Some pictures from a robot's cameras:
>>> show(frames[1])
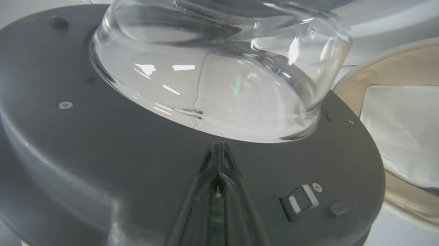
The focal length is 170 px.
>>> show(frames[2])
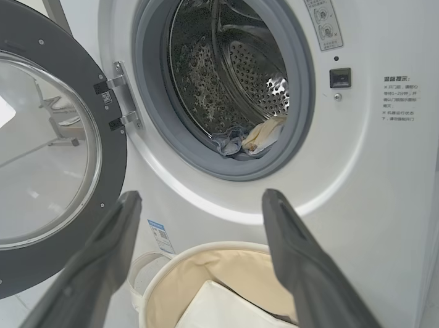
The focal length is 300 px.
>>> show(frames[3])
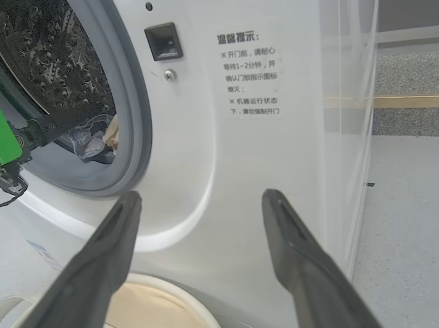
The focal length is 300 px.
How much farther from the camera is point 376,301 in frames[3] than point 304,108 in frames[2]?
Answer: 110 millimetres.
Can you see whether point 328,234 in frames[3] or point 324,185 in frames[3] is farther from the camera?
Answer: Point 328,234 in frames[3].
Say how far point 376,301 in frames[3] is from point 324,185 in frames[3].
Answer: 412 millimetres.
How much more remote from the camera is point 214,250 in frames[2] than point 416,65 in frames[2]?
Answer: 264 millimetres.
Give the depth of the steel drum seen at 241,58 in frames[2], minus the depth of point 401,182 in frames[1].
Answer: 467 millimetres.
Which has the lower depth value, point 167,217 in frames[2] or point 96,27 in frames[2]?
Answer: Point 96,27 in frames[2].
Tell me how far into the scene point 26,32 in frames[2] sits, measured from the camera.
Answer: 440 millimetres.
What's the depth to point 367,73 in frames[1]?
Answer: 303 millimetres.
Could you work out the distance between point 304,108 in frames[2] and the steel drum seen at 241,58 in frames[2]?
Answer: 441 millimetres.
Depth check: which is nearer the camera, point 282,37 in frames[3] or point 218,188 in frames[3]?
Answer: Point 282,37 in frames[3].
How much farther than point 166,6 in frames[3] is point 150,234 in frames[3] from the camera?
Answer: 183 millimetres.
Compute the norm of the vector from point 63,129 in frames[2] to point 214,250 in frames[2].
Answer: 340 millimetres.
